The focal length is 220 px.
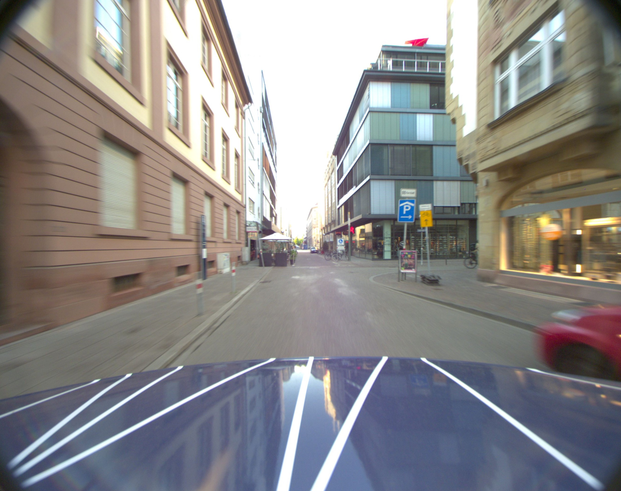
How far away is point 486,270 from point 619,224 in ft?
10.8

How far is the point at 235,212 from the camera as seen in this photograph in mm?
15547

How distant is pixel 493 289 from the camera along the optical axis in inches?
292

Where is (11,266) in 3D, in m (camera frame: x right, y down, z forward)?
(-5.03, 0.32, 3.65)

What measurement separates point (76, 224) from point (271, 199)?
32.5 meters

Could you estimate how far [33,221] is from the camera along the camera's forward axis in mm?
3737

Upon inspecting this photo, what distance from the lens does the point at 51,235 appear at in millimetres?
3851

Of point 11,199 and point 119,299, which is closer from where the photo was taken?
point 11,199

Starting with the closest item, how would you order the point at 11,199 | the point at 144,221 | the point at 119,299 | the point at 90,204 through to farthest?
1. the point at 11,199
2. the point at 90,204
3. the point at 119,299
4. the point at 144,221

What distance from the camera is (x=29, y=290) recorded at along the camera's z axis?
372 centimetres

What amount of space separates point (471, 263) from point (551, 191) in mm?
6118

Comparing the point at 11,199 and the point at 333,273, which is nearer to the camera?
the point at 11,199

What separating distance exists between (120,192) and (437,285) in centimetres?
1018

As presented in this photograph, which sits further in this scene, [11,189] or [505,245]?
[505,245]

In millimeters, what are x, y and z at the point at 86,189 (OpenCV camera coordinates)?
(-4674, -1198, 4516)

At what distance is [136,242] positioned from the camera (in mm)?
5901

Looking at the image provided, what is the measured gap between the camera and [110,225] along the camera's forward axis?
5.35m

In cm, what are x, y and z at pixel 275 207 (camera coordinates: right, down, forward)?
(-716, -794, 4291)

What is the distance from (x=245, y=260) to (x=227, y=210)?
14.7 feet

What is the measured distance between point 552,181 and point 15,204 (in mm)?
12698

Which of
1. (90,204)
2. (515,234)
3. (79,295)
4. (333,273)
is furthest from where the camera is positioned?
(333,273)

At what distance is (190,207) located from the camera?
8.88 m

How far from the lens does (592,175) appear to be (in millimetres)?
6093
